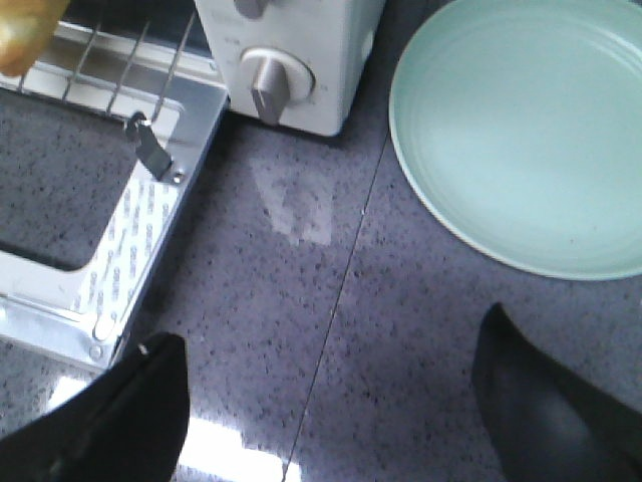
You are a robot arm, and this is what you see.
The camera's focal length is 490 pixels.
[request] depth of the spot at pixel (538, 376)
Report lengths in m. Use a full sentence.
[reply] From the viewpoint of this photo, the spot at pixel (538, 376) is 0.088 meters away.
[request] Please compare the spot at pixel (327, 24) and the spot at pixel (261, 228) and say which is nearer to the camera. Use a full sentence.
[reply] Of the spot at pixel (327, 24) and the spot at pixel (261, 228), the camera is closer to the spot at pixel (327, 24).
[request] Length of the straight line joining the spot at pixel (105, 468) and the spot at pixel (327, 24) (m)? Use a full sentence.
[reply] From the spot at pixel (105, 468) to the spot at pixel (327, 24) it is 0.168 meters.
[request] i need the depth for the spot at pixel (571, 29)
Report lengths in m. Use a full sentence.
[reply] The distance from the camera to the spot at pixel (571, 29) is 0.323 meters.
[request] What is the distance between the camera and the spot at pixel (163, 124) (m)? Use a full sentence.
[reply] The camera sees the spot at pixel (163, 124) at a depth of 0.271 meters.
[request] Less than 0.6 meters from the camera: is that where the spot at pixel (268, 146) is? Answer yes or no.
[reply] yes
[request] What's the depth of the spot at pixel (105, 468) in this frame (m)? Use a full sentence.
[reply] Relative to the camera, the spot at pixel (105, 468) sits at a depth of 0.078 meters.
